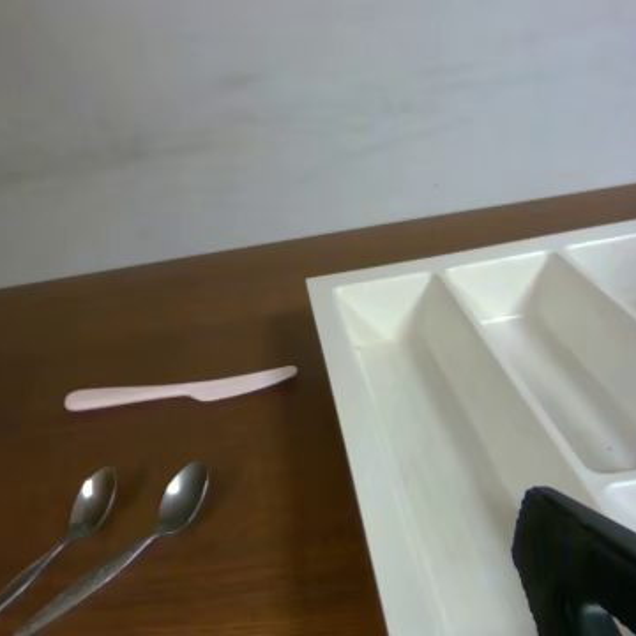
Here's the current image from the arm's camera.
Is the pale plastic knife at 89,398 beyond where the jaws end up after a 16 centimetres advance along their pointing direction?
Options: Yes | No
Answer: Yes
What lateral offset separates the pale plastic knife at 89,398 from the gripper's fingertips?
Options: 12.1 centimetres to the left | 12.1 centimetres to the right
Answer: 12.1 centimetres to the left
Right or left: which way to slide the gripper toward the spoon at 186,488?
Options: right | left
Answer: left
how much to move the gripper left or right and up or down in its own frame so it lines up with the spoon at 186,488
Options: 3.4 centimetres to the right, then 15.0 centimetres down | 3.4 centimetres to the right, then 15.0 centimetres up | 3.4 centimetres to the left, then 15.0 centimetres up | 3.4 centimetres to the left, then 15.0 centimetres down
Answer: 3.4 centimetres to the left, then 15.0 centimetres down
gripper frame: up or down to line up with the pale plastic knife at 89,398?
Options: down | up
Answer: down
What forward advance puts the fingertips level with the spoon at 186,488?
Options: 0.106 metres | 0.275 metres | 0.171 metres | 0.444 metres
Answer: 0.171 metres
